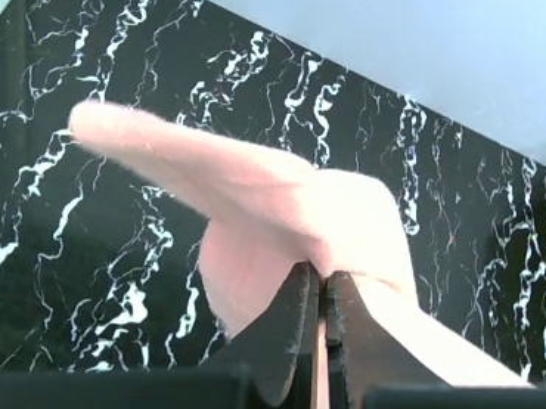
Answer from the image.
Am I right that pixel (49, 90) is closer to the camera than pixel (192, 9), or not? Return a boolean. True
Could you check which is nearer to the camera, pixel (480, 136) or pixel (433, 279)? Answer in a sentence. Comparing pixel (480, 136) and pixel (433, 279), the smaller distance from the camera belongs to pixel (433, 279).
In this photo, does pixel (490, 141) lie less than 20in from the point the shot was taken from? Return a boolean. False
